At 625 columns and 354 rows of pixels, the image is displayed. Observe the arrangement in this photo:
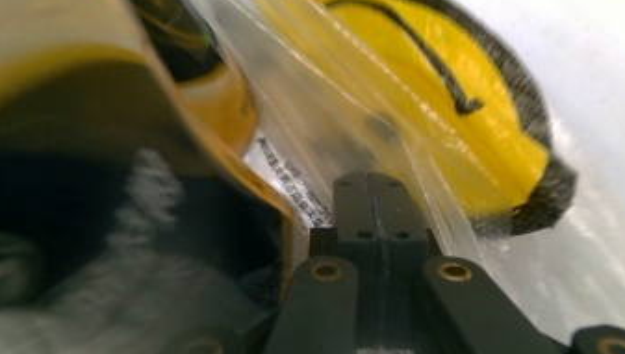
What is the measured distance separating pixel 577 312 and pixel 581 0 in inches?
4.64

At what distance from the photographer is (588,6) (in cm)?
14.3

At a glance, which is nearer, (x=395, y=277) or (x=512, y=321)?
(x=512, y=321)

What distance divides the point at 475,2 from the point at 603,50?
48 mm

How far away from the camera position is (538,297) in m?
0.09

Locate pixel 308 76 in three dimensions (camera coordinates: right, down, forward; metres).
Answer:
(-0.001, -0.033, 0.133)

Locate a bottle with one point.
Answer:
(76, 145)

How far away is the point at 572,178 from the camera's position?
100 millimetres

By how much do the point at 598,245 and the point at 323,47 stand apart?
0.320 feet

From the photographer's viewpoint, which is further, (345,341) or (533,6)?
(533,6)

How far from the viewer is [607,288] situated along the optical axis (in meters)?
0.09

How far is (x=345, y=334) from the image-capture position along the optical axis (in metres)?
0.06

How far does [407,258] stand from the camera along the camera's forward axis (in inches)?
3.02

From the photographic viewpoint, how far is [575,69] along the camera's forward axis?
13.3 centimetres

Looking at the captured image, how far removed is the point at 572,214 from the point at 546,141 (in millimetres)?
24

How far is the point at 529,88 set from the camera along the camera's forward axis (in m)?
0.12

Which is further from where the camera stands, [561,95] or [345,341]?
[561,95]

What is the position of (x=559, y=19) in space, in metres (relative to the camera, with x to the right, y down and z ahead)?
(0.090, -0.058, 0.143)
